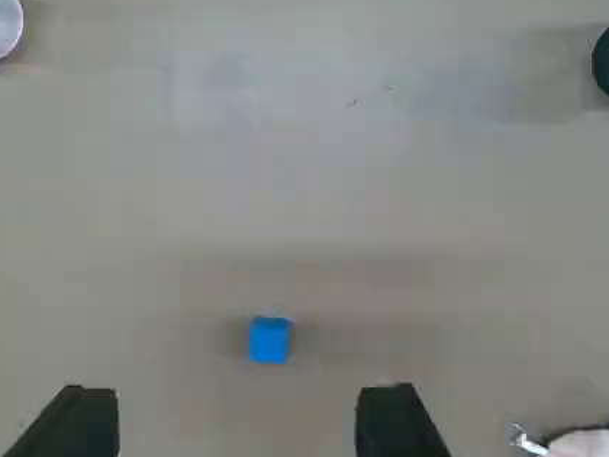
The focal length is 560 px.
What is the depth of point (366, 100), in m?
0.552
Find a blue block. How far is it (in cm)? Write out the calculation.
Location: (270, 332)
Edges: (268, 361), (271, 318)
Size in the image = sqrt((271 - 268)^2 + (361 - 318)^2) = 43 px
Physical size ≈ 4.2 cm
Distance = focal length * physical size / size in the image = 560 * 4.2 / 43 = 54.7 cm
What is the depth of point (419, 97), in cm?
54.9
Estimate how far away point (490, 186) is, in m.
0.557
